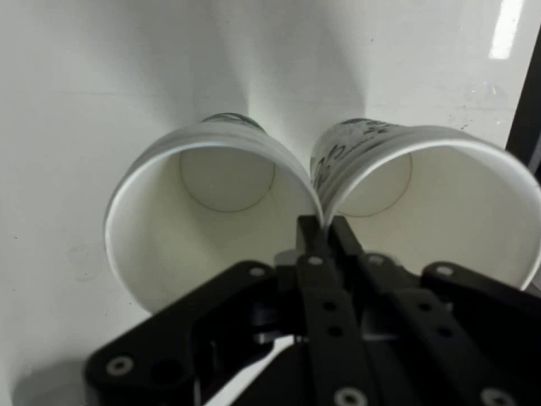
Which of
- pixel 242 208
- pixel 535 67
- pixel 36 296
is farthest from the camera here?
pixel 535 67

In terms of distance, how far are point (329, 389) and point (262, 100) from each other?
260mm

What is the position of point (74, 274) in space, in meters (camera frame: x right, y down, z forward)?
(-0.173, 0.063, 0.355)

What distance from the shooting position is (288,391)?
8.1 centimetres

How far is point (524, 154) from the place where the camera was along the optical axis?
702 millimetres

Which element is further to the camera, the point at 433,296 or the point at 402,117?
the point at 402,117

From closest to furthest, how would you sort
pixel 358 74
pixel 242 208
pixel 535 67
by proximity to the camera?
pixel 242 208 < pixel 358 74 < pixel 535 67

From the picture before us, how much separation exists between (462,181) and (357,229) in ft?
0.238

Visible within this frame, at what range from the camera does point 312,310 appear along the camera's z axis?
0.315 feet

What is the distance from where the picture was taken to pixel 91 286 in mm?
360

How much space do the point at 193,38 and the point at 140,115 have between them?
6.9cm

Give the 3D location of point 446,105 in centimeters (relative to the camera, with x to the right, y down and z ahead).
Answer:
(12.9, -7.2, 31.4)

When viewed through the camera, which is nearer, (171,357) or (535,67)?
(171,357)

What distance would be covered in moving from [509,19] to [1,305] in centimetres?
47.1

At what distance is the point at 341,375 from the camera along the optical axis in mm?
74

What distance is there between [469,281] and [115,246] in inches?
5.16

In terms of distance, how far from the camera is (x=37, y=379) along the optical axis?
39.8 centimetres

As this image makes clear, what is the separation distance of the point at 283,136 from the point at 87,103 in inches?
5.91

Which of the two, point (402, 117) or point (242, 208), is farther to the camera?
point (402, 117)

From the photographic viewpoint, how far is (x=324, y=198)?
172 millimetres

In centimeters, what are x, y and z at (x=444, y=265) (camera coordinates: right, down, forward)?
(5.1, 1.9, 12.5)

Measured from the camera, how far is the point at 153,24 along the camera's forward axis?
0.937 ft

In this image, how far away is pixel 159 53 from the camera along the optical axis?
0.292 metres
